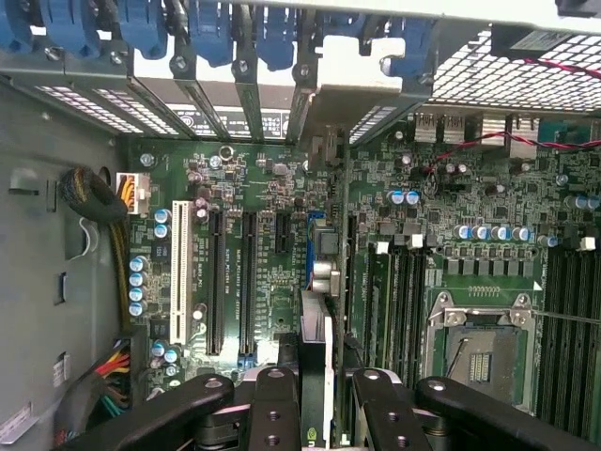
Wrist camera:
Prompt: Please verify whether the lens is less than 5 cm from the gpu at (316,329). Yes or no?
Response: No

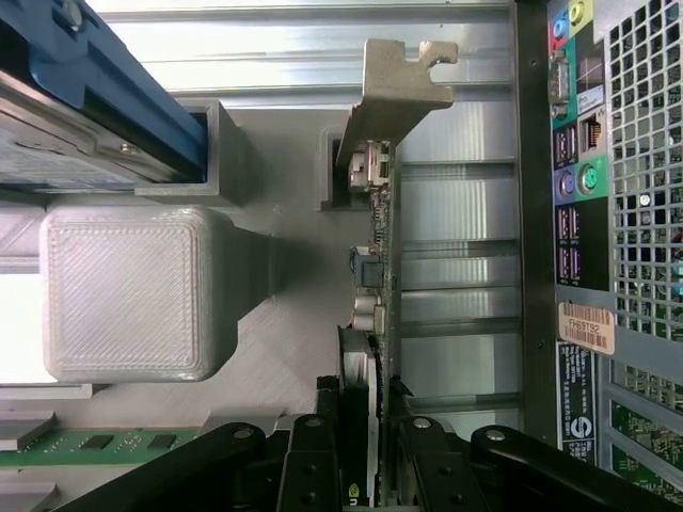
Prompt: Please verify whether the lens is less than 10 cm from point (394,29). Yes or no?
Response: No

